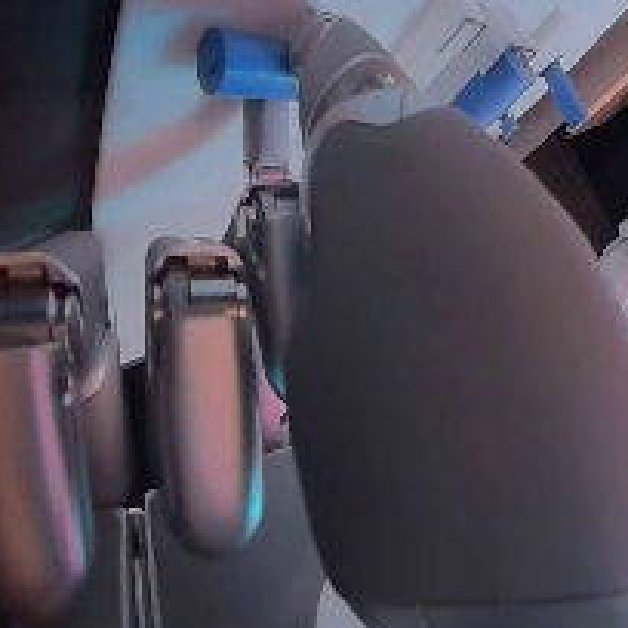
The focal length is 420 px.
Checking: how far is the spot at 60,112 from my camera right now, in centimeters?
Depth: 9.2 centimeters.
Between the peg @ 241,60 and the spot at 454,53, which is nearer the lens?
It's the peg @ 241,60.
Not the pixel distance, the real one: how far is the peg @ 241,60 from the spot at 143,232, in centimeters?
Roughly 8.6 centimeters in a straight line.
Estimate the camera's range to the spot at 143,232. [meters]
Maybe 0.160 meters.
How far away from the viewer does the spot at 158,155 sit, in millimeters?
About 125 millimeters.
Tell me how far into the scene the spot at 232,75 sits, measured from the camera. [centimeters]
Around 9.5 centimeters.
